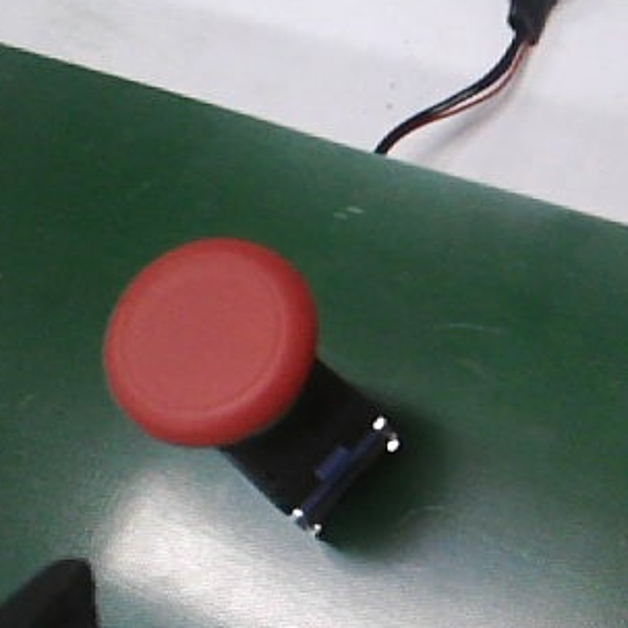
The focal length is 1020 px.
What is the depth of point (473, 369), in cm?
23.9
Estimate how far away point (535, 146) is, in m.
0.338
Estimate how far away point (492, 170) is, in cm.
33.7
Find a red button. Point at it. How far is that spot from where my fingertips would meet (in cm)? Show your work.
Where the fingertips would meet: pixel (420, 627), depth: about 11.7 cm
Red button: pixel (214, 330), depth: about 16.1 cm
Ahead = object depth - fingertip depth = 16.1 - 11.7 = 4.4 cm
Right of the fingertips: about -3.1 cm
Down from the fingertips: about -3.5 cm
Straight-line distance = sqrt(ahead^2 + right^2 + down^2) = sqrt(4.4^2 + (-3.1)^2 + (-3.5)^2) = 6.4 cm
